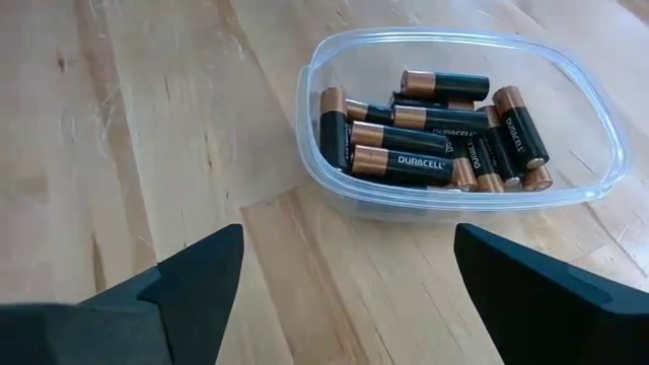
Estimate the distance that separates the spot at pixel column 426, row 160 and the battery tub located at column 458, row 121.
3.4 cm or so.

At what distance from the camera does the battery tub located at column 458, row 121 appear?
Roughly 17.5 cm from the viewpoint.

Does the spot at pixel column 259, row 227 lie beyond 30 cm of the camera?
No

